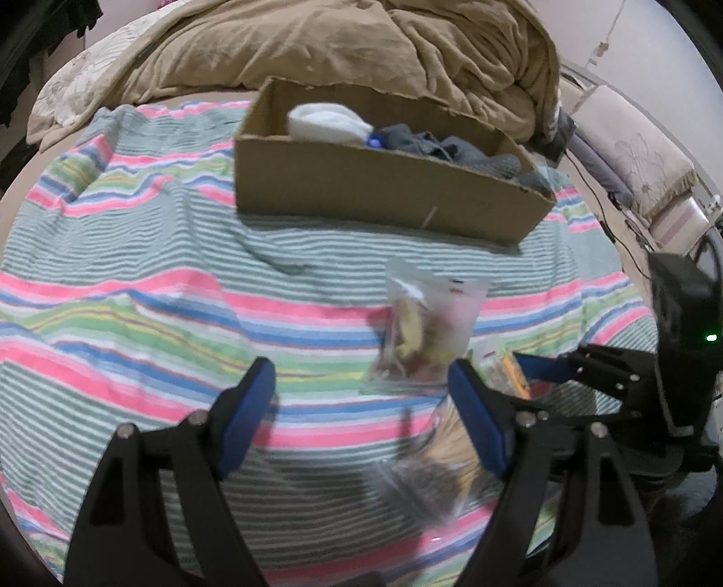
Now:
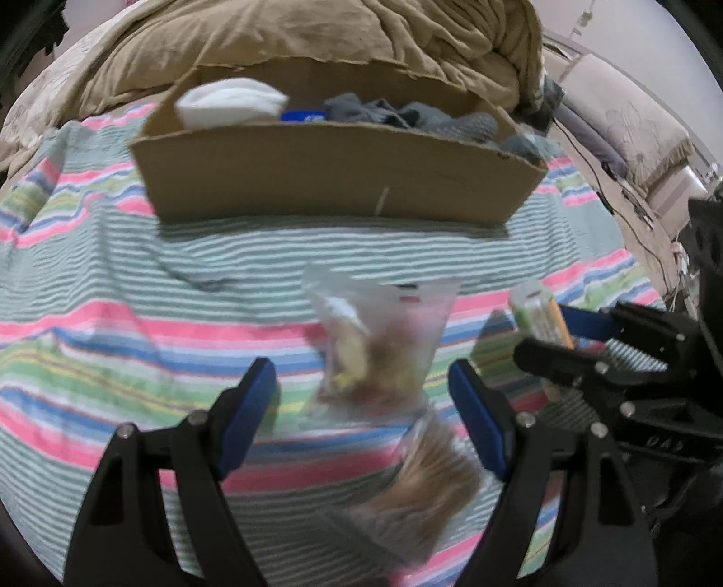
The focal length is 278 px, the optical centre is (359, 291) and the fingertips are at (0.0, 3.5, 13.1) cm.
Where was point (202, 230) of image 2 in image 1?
[280, 223]
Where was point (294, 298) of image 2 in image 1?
[362, 286]
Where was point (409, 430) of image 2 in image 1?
[442, 401]
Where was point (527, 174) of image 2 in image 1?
[540, 205]
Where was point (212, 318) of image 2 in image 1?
[290, 296]
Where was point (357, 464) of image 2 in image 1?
[403, 426]
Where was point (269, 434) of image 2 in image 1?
[332, 398]
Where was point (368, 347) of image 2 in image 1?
[424, 326]
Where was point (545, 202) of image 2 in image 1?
[552, 227]
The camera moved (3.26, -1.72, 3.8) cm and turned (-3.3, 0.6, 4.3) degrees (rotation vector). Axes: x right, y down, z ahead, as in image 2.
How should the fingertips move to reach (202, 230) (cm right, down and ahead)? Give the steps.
Match in image 1: (280, 223)
Lens distortion: too large to triangulate
Depth by eye ~ 14.2 cm
Right of the camera ~ -9.2 cm
Down from the camera ~ -3.6 cm
From the fingertips = (right, down, depth) - fingertips = (-9.2, -3.6, 14.2) - (0.0, 3.5, 13.1) = (-9.2, -7.1, 1.1) cm
If I closed now, would that point be between the fingertips? no
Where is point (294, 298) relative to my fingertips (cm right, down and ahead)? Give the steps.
Match in image 1: (362, 286)
Lens distortion: small
Without the rotation = (362, 286) rotated by (3.3, -0.6, -4.3) degrees = (358, 270)
Shift in x = 358 - 294 = 64 px
Pixels from centre = 358 - 359 = -1 px
Depth = (focal length * move right - pixels from centre * move ahead) / shift = (278 * 3.26 - (-1) * 3.8) / 64 = (906.28 - (-3.8)) / 64 = 910.08 / 64 = 14.2 cm
Right of the camera = (x - centre x) * depth / focal length = (294 - 359) * 14.2 / 278 = -3.3 cm
Down from the camera = (y - centre y) * depth / focal length = (298 - 291) * 14.2 / 278 = 0.4 cm
From the fingertips = (right, down, depth) - fingertips = (-3.3, 0.4, 14.2) - (0.0, 3.5, 13.1) = (-3.3, -3.1, 1.1) cm
If I closed now, would that point be between the fingertips? no
